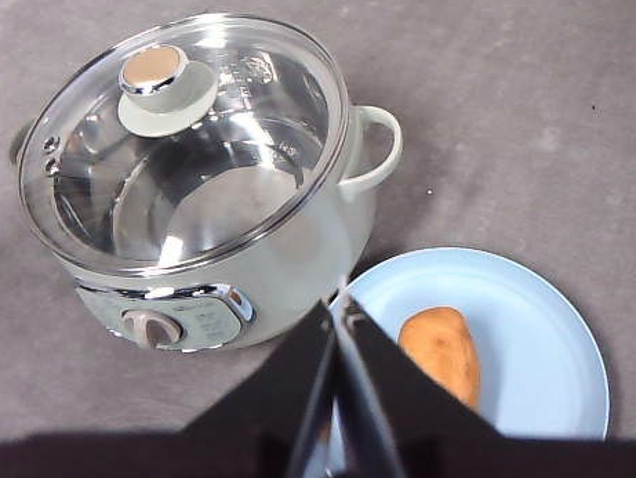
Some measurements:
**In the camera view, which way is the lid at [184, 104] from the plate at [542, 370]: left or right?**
Left

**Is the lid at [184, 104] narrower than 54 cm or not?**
Yes

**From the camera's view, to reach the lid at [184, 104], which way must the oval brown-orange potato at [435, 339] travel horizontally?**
Left

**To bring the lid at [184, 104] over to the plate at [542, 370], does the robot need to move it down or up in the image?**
Down

